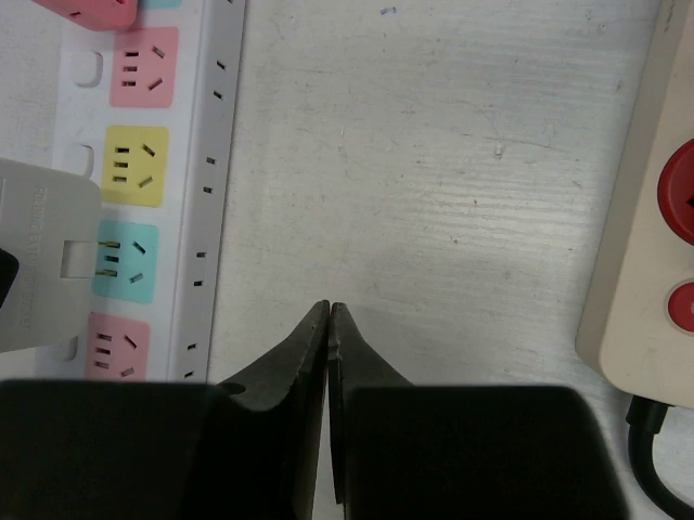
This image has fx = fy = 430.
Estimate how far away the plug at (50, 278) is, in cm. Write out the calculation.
True size: about 6.7 cm
Opposite edges: (50, 170), (50, 343)
Size in pixels = 343 - 170 = 173 px
Depth = focal length * true size / size in pixels = 430 * 6.7 / 173 = 16.7 cm
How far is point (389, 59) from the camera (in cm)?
18.0
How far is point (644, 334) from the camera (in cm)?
12.9
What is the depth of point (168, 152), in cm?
17.8
